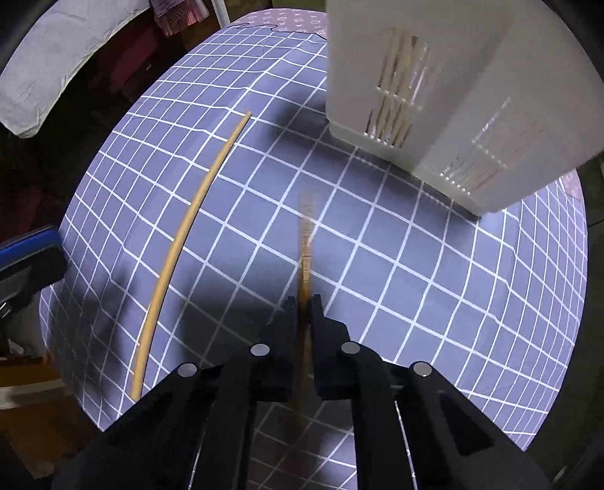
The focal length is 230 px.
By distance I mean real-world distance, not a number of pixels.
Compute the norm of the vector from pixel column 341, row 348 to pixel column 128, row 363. Approx. 16.6 cm
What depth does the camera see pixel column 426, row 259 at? Approx. 13.1 cm
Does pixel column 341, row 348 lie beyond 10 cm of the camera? Nope
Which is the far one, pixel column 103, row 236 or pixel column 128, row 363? Pixel column 103, row 236
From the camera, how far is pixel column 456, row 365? Approx. 11.5 cm
